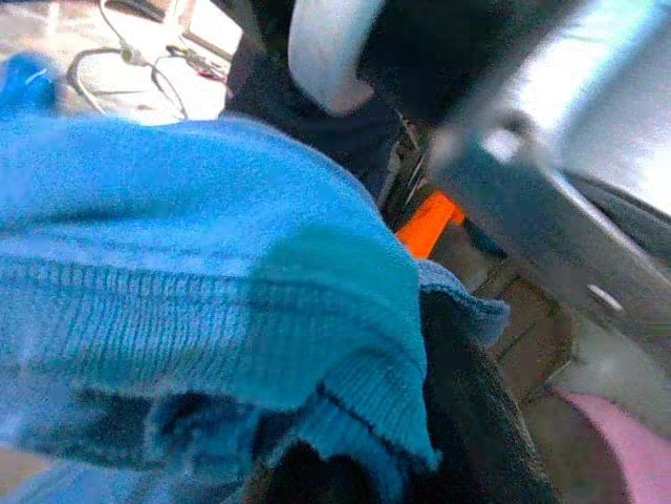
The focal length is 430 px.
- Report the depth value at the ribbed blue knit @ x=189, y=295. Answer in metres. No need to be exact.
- about 0.06m
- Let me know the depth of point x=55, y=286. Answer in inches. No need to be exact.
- about 2in
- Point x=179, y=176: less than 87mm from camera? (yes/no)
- yes
